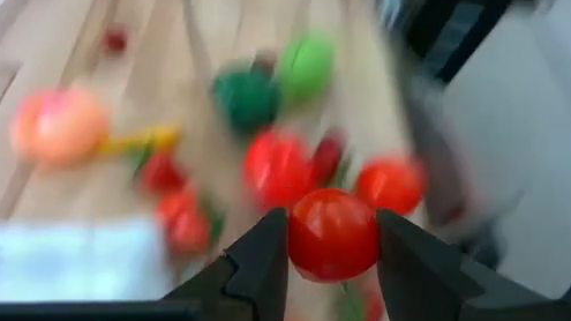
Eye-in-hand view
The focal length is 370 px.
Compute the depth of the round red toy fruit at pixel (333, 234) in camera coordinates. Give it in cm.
Approximately 9.6 cm
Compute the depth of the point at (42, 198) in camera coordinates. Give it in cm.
Approximately 27.2 cm
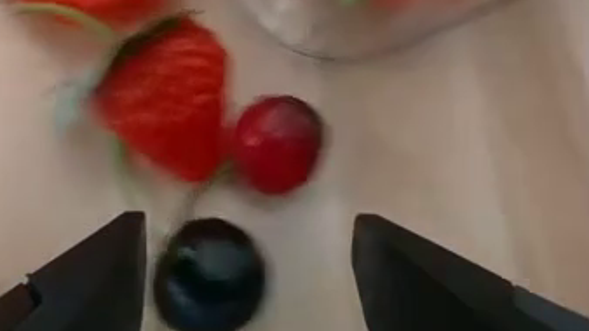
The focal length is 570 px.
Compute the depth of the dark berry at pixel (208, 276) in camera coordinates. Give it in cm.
Approximately 11.3 cm
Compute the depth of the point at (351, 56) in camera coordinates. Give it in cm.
Approximately 15.5 cm
